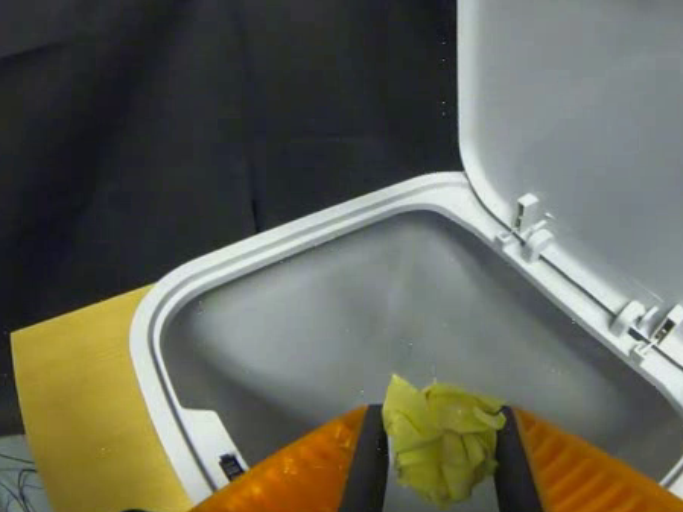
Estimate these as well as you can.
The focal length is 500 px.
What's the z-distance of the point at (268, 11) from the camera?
About 56.1cm

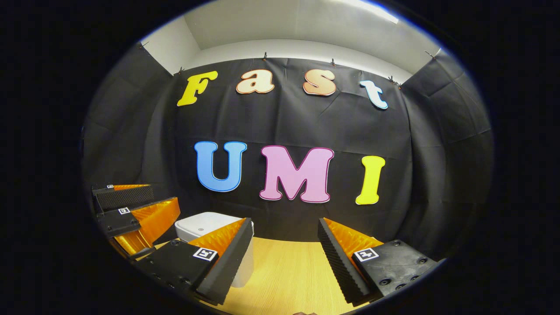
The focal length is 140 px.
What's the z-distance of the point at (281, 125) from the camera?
About 69.6cm

